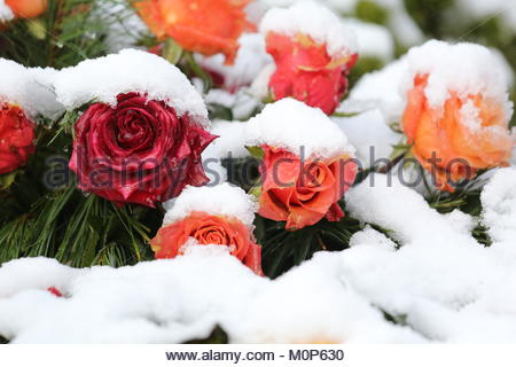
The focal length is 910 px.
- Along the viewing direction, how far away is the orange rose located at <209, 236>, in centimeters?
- 48.1 centimeters.
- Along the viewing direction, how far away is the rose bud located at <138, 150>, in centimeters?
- 48.5 centimeters.
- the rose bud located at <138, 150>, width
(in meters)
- 0.068 meters.
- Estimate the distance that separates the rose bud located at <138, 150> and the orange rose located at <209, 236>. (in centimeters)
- 5.9 centimeters.
